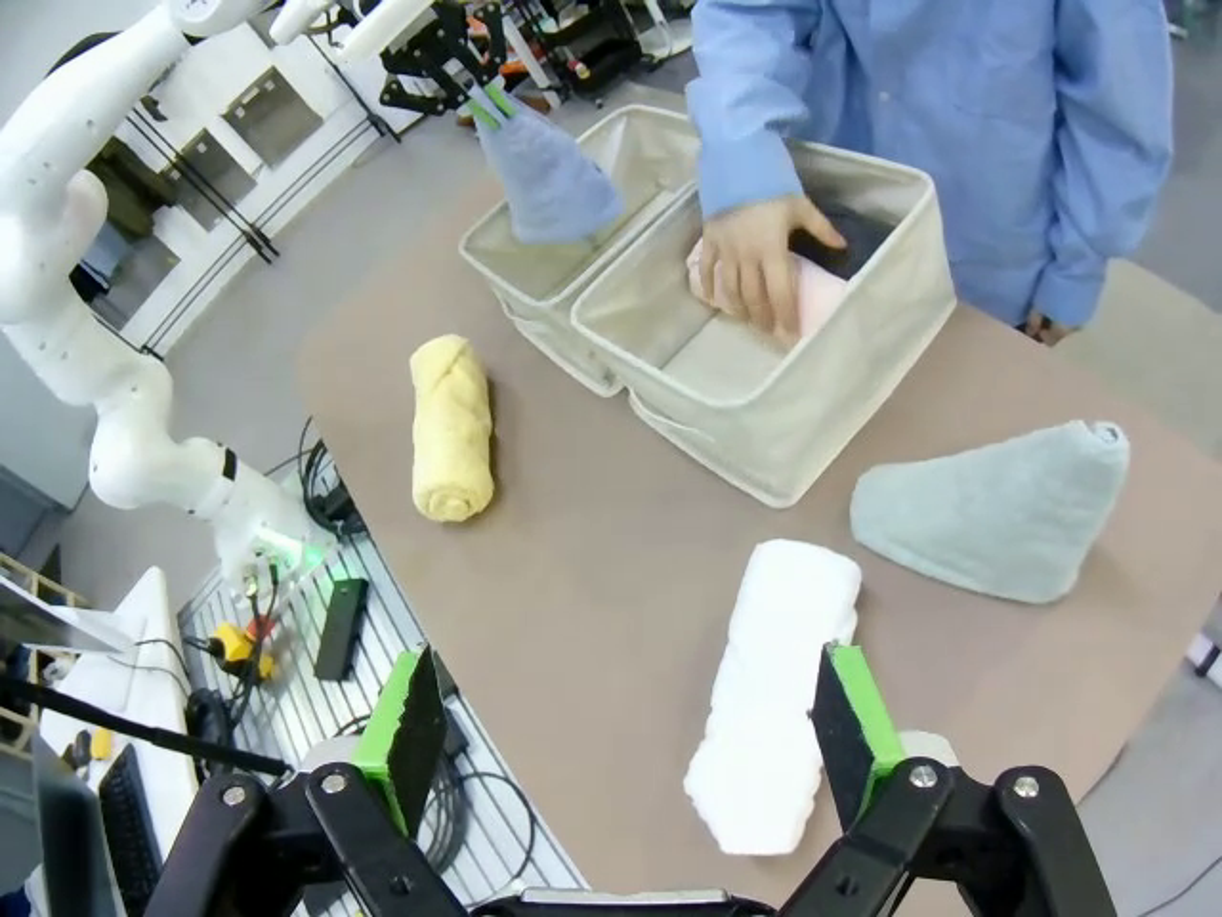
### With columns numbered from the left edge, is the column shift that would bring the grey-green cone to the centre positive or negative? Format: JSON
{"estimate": "negative"}

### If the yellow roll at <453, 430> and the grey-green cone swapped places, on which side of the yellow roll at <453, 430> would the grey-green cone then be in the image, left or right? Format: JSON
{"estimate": "left"}

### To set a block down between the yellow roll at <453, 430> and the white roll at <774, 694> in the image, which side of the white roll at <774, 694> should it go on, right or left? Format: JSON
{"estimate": "left"}

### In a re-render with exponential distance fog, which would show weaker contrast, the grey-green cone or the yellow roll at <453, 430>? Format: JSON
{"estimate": "the yellow roll"}

